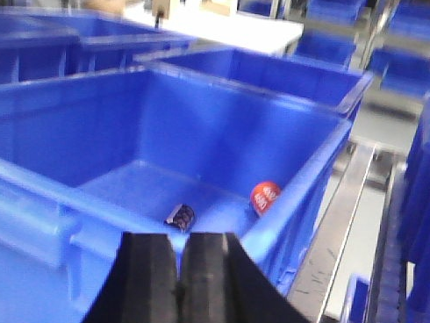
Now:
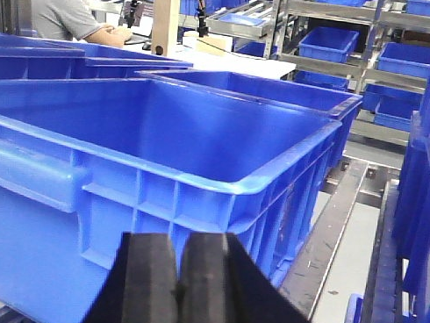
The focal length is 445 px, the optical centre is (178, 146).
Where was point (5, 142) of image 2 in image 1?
out of view
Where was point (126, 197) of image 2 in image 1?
hidden
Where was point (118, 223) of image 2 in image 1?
hidden
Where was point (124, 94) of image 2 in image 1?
[121, 87]
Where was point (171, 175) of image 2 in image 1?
hidden
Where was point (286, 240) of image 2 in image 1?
[289, 253]
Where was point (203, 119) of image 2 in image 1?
[204, 113]
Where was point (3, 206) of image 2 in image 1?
out of view
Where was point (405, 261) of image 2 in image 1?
[411, 265]
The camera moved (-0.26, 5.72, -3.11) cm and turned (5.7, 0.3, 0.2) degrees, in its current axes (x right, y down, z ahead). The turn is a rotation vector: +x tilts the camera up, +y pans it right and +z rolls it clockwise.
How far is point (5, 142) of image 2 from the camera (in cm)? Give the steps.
In image 1: out of view, so can't triangulate
Depth ≈ 33.0 cm
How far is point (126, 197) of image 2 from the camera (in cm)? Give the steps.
In image 1: hidden, so can't triangulate
Depth ≈ 27.2 cm
